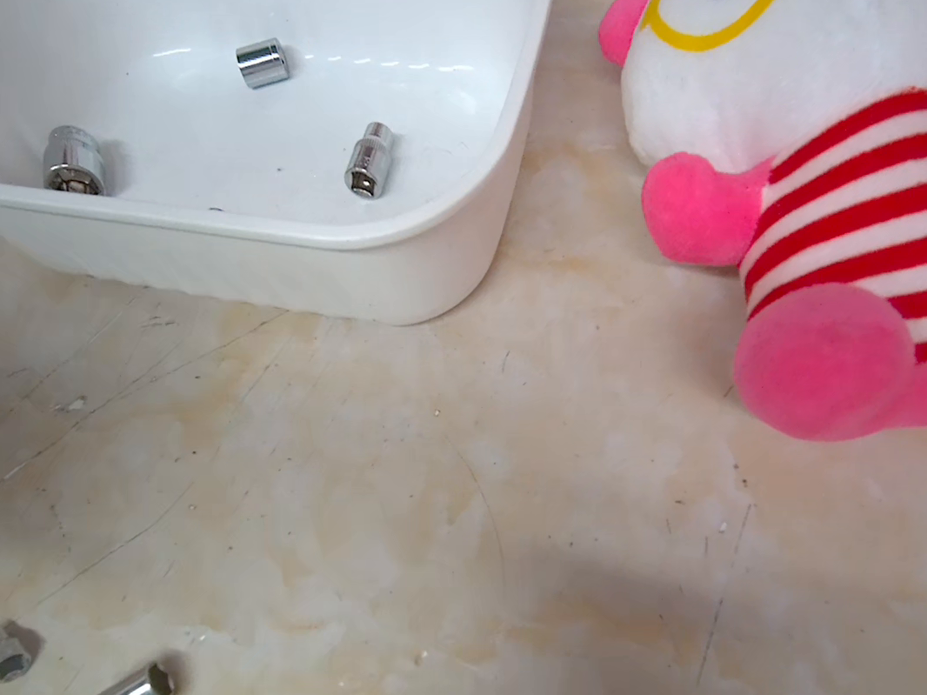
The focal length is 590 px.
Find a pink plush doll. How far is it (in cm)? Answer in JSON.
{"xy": [813, 55], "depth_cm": 16.8}
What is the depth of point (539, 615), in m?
0.190
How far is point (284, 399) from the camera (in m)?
0.232
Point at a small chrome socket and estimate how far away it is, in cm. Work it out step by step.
Pixel: (372, 152)
Endpoints: (360, 195), (380, 123)
Apparent size = √((380 − 360)² + (195 − 123)²) = 75 px
True size ≈ 3.3 cm
Distance = focal length × true size ÷ apparent size = 590 × 3.3 ÷ 75 = 26.0 cm
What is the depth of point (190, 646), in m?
0.199
